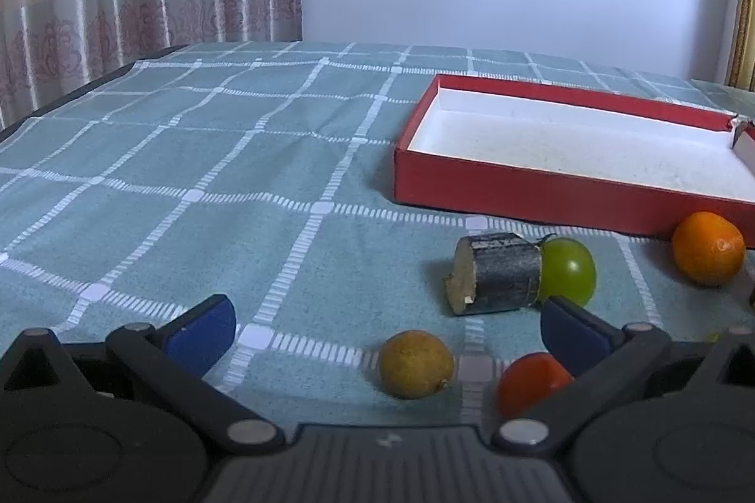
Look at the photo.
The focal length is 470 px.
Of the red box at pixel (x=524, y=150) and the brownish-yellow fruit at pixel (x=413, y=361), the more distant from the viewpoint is the red box.
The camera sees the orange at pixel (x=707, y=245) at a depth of 0.20 m.
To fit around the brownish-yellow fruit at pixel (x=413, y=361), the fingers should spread 0.03 m.
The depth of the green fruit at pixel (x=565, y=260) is 0.19 m.
